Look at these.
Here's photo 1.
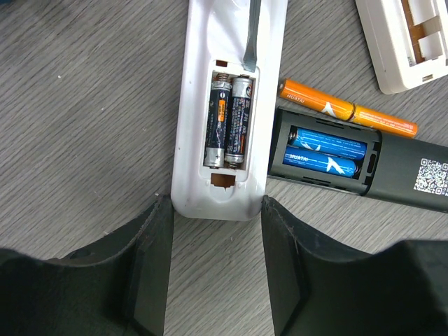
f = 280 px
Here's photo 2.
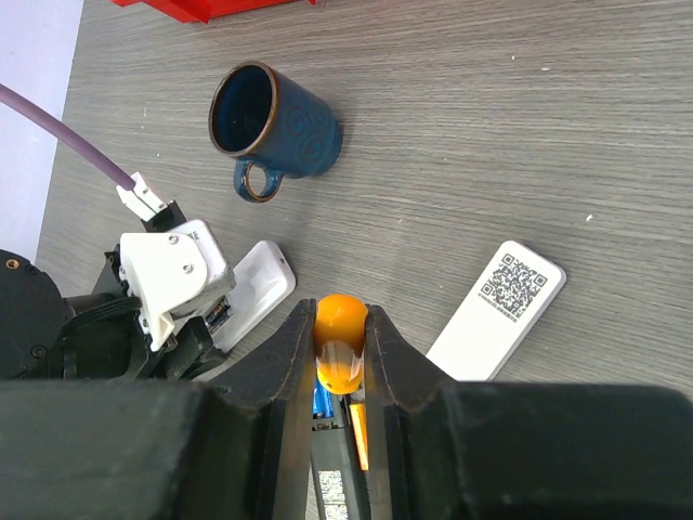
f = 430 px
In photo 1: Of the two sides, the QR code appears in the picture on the right.
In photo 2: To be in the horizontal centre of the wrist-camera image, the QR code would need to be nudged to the left.
